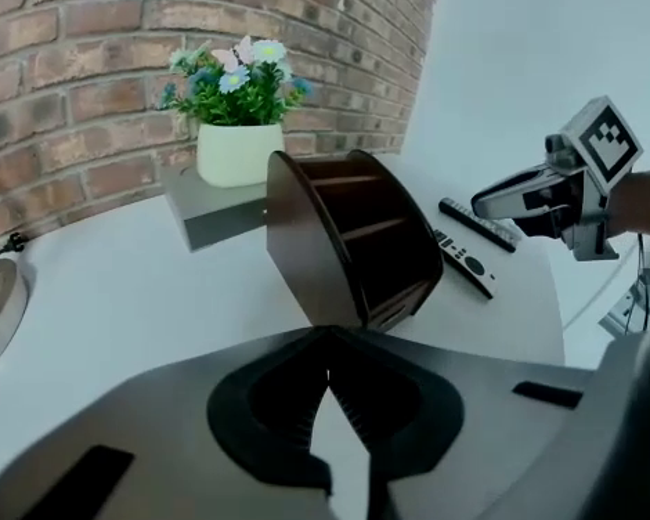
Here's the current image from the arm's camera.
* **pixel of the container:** (349,244)
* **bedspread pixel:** bedspread not visible
